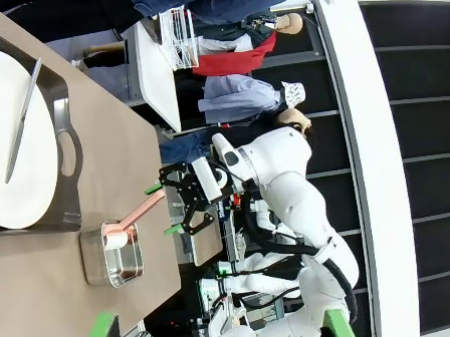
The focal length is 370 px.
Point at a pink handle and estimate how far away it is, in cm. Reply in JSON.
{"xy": [121, 227], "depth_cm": 69.5}
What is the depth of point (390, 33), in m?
4.487
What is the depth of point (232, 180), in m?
0.699
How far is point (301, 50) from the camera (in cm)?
476.8
